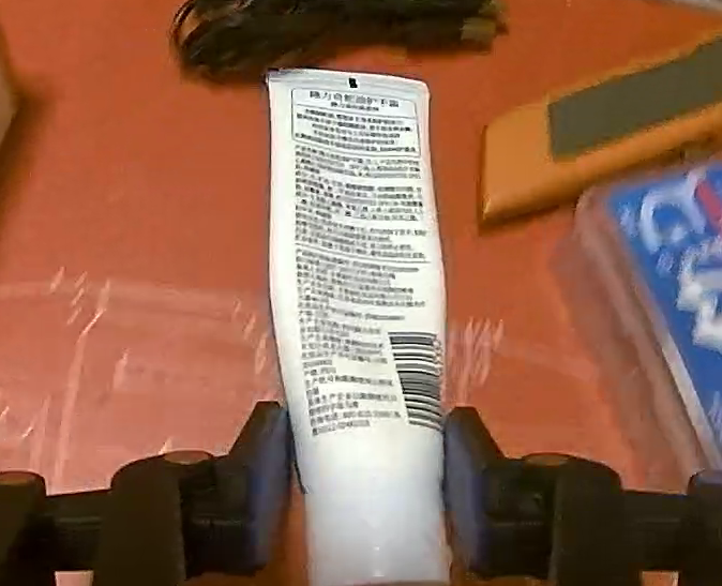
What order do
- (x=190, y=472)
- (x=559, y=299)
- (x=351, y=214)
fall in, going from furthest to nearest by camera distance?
1. (x=559, y=299)
2. (x=351, y=214)
3. (x=190, y=472)

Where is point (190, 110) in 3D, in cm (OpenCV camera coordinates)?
(-4.6, -4.8, 20.7)

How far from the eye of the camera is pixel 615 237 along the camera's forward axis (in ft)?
0.582

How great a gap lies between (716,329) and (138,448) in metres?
0.132

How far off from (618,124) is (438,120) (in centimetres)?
5.0

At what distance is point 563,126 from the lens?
0.204 metres

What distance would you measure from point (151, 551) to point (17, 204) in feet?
0.442

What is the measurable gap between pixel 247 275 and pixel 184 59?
65mm

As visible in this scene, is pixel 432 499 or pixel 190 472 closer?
pixel 190 472

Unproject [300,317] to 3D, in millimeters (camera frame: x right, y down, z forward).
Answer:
(-12, 5, 162)

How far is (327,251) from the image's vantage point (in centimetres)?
16.8

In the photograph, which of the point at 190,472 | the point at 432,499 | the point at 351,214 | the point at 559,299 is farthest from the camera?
the point at 559,299

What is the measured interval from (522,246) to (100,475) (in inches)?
4.68

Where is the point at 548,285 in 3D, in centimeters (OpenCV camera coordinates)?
(4.8, -0.2, 20.2)

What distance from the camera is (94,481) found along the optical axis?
0.166m

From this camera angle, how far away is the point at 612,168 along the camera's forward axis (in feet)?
0.671

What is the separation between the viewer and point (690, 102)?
0.702ft

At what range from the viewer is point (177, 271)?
0.189 metres

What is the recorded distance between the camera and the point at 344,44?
0.731 ft

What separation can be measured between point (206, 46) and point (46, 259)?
2.72 inches

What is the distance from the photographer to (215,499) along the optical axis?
10.7 cm

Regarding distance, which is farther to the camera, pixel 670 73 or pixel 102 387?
pixel 670 73
